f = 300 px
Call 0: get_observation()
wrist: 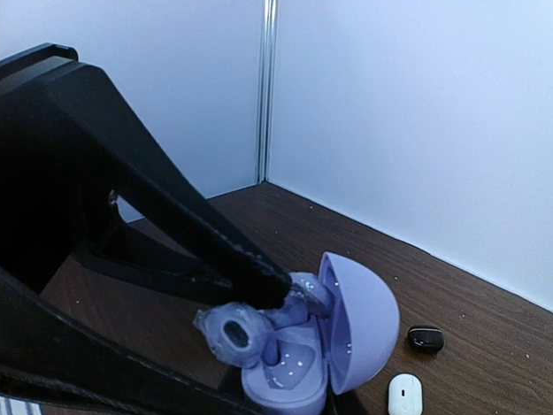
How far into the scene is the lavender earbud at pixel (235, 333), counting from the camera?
6.1 cm
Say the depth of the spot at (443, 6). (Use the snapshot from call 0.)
44.0 cm
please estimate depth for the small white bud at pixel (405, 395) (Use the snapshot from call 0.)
27.3 cm
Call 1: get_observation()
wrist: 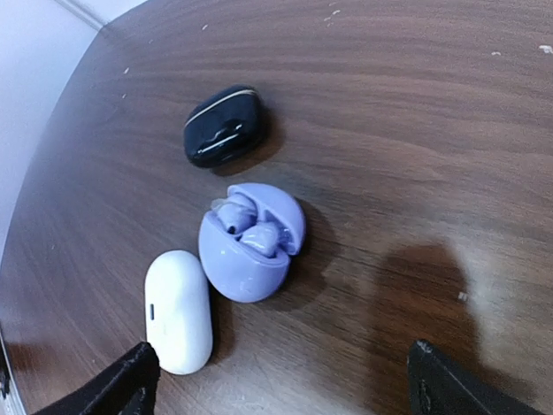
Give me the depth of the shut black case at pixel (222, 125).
15.8 cm
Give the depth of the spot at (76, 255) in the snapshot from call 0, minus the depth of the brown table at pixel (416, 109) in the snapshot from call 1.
-4.3 cm
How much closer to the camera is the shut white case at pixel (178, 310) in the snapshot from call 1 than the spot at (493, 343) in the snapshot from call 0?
21.6 cm
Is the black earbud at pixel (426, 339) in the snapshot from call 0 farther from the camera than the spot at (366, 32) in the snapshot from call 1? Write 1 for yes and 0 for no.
1
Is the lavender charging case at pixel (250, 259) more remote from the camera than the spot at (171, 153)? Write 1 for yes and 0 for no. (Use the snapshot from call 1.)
0
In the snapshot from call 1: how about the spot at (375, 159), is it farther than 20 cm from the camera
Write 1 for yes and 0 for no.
0
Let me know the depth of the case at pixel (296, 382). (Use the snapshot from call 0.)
5.9 cm
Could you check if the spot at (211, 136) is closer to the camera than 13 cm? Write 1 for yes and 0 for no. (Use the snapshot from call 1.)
0
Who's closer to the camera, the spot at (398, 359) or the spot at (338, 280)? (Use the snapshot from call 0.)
The spot at (338, 280)
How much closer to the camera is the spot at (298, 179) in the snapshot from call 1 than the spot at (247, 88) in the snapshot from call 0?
65.5 cm
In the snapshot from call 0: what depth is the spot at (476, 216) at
51.5 cm
